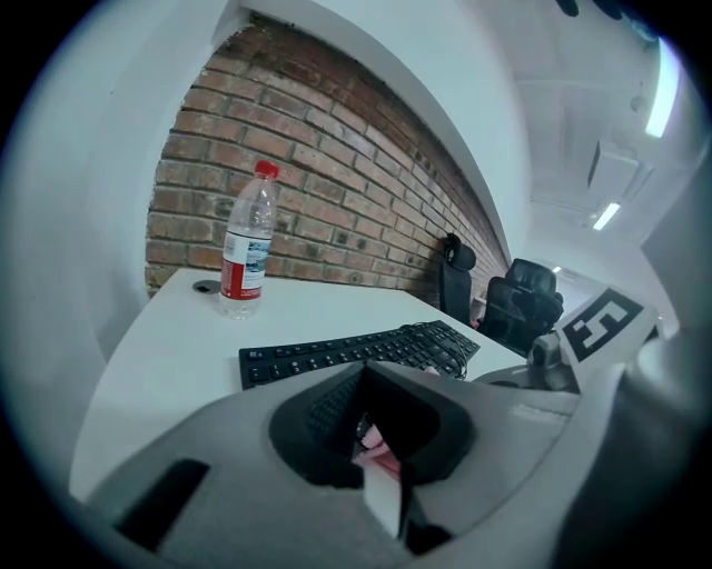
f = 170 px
1. Depth to the spot at pixel column 405, row 233, please. In cm, please.
From where the picture was taken, the spot at pixel column 405, row 233 is about 66.4 cm away.
2. Depth to the spot at pixel column 304, row 250, please. In cm, please.
From where the picture was taken, the spot at pixel column 304, row 250 is about 45.4 cm away.
3. Depth to the spot at pixel column 485, row 290, please. In cm, please.
From where the picture was taken, the spot at pixel column 485, row 290 is about 189.9 cm away.
